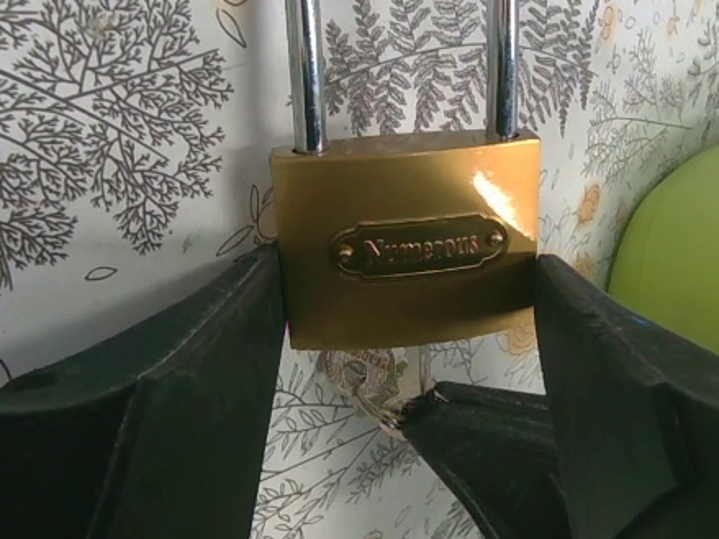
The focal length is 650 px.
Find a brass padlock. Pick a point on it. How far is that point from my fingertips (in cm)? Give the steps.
Where the fingertips would meet: at (410, 269), depth: about 14.9 cm
Brass padlock: at (408, 230), depth: about 13.4 cm
Ahead = object depth - fingertip depth = 13.4 - 14.9 = -1.5 cm
Right of the fingertips: about 0.0 cm
Down from the fingertips: about -1.0 cm
Straight-line distance = sqrt(ahead^2 + right^2 + down^2) = sqrt((-1.5)^2 + 0.0^2 + (-1.0)^2) = 1.8 cm
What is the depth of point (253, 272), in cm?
12.7
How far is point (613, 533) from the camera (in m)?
0.092
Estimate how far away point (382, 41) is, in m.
0.163
